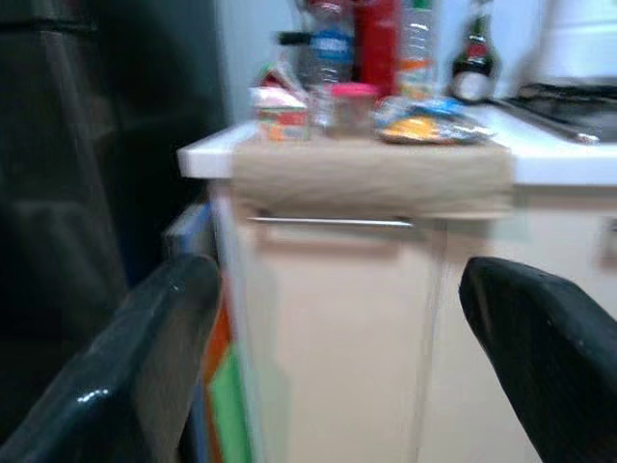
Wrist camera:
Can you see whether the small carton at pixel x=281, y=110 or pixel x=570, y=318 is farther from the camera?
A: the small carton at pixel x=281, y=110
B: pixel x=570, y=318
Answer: A
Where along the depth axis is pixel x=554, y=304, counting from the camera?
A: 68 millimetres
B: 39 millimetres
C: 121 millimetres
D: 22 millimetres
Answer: A
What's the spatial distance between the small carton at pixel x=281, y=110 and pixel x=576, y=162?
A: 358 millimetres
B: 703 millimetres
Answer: A
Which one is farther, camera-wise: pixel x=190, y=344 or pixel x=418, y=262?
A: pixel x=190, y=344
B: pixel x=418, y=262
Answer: B
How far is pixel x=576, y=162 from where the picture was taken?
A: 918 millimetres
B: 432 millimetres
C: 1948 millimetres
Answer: B
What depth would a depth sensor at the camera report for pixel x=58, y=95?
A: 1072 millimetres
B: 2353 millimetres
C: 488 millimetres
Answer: C
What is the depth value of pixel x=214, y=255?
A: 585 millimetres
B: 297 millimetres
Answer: A
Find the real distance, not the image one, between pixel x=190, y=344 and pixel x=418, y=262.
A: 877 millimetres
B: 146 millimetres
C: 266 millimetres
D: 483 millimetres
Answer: D
